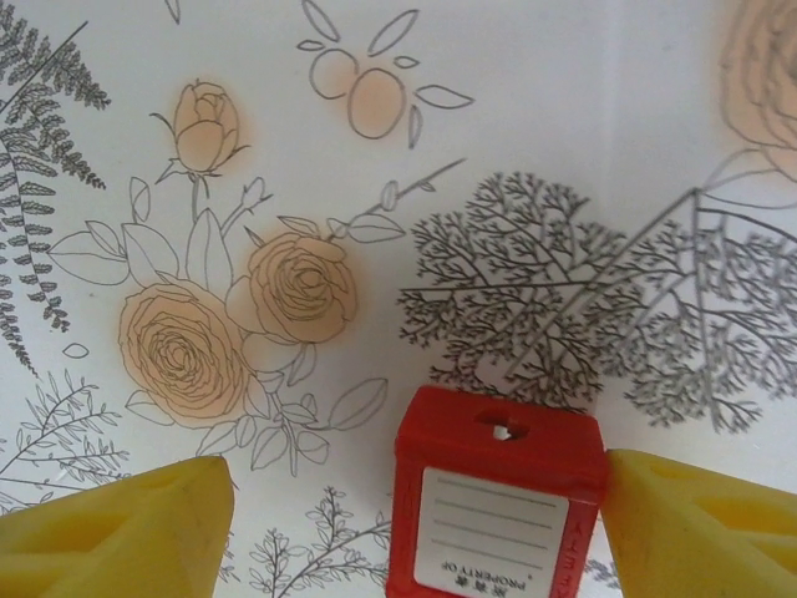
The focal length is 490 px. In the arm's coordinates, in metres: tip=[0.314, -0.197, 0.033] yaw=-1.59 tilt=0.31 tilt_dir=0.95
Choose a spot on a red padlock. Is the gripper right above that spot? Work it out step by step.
Red padlock: pixel (499, 491)
Where the gripper would land: (412, 477)
Gap right in the picture ≈ 0.017 m
Gap up in the picture ≈ 0.000 m
Picture right, in the arm's axes = (cos(yaw), sin(yaw)) = (cos(-1.59), sin(-1.59)) = (-0.019, -1.000)
Picture up, in the arm's axes = (-sin(yaw), cos(yaw)) = (1.000, -0.019)
Move = gap right × picture right + gap up × picture up = 0.017 × (-0.019, -1.000) + 0.000 × (1.000, -0.019) = (0.000, -0.017) m
New position = tip + move = (0.314, -0.197) + (0.000, -0.017) = (0.314, -0.214) m
Length of the move = √(0.000² + (-0.017)²) = 0.017 m
Lined up (within 0.02 m)? 0.017 < 0.02, so yes
